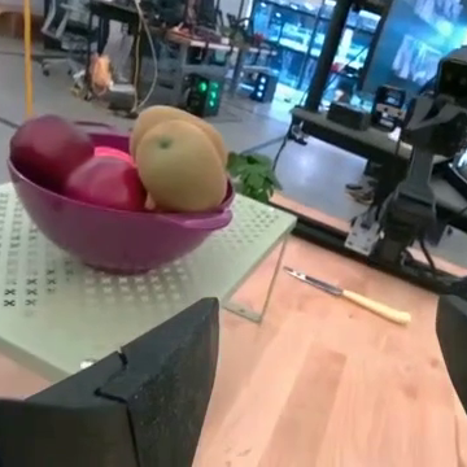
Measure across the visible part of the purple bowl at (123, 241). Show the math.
True size ~ 10.9 cm
Opposite edges: (29, 214), (209, 233)
Size in the image = sqrt((209 - 29)**2 + (233 - 214)**2) = 181 px
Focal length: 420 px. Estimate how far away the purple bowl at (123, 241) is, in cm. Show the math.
Distance from the camera = focal length * true size / size in the image = 420 * 10.9 / 181 = 25.3 cm
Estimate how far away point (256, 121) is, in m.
5.694
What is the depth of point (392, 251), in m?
0.787
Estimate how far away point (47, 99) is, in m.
4.082
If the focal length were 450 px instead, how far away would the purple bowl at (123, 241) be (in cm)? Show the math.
Distance from the camera = focal length * true size / size in the image = 450 * 10.9 / 181 = 27.1 cm
